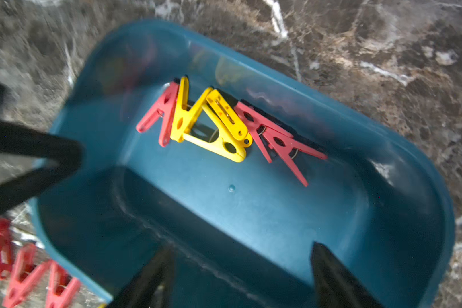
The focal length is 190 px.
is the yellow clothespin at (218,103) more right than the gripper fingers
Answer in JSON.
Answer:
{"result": false}
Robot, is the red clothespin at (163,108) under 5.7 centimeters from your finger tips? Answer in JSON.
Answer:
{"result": false}
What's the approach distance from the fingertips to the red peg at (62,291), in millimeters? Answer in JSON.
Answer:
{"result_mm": 44}
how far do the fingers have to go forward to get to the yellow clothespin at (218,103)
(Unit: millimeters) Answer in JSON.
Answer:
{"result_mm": 106}
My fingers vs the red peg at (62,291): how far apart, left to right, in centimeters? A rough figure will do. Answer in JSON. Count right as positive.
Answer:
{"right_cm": -17}
